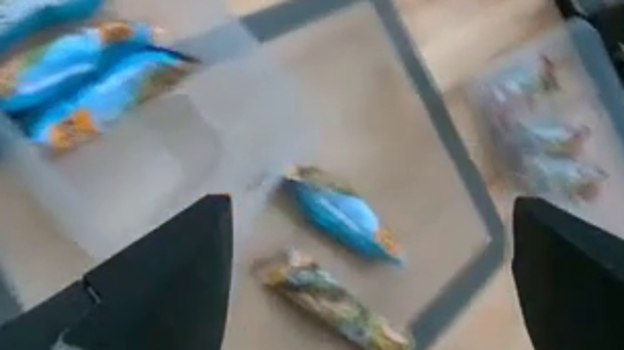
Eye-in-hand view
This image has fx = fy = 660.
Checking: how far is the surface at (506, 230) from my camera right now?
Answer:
Close to 575 millimetres.
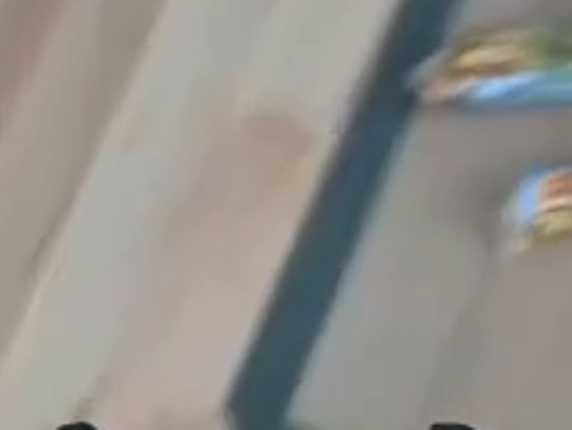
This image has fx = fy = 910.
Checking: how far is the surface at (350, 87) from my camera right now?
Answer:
Close to 432 millimetres.
